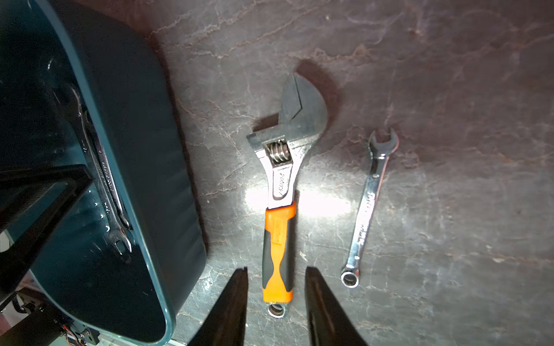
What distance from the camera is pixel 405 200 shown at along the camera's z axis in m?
0.13

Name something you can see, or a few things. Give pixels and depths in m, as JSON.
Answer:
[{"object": "orange-handled adjustable wrench", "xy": [279, 192], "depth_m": 0.145}, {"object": "small combination wrench", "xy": [368, 206], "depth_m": 0.137}]

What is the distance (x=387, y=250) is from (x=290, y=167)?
9.4 centimetres

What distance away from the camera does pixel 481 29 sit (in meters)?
0.10

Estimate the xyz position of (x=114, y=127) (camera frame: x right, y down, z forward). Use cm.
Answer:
(-8.4, -2.1, 10.2)

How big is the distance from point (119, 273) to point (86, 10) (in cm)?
23.7

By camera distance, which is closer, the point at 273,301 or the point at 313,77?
the point at 313,77

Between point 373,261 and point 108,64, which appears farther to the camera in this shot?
point 373,261

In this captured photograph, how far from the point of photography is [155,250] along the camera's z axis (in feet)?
0.41

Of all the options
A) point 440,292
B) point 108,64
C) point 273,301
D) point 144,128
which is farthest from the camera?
point 273,301

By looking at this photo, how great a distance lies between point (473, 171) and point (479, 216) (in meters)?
0.03

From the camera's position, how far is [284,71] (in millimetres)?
127

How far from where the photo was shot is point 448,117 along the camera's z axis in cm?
11.0

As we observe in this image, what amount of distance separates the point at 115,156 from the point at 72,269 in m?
0.20

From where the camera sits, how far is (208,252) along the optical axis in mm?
203

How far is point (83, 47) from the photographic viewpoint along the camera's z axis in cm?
8.9

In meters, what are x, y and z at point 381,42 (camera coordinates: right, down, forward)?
(0.060, -0.067, 0.108)

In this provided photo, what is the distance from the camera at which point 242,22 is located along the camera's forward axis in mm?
125
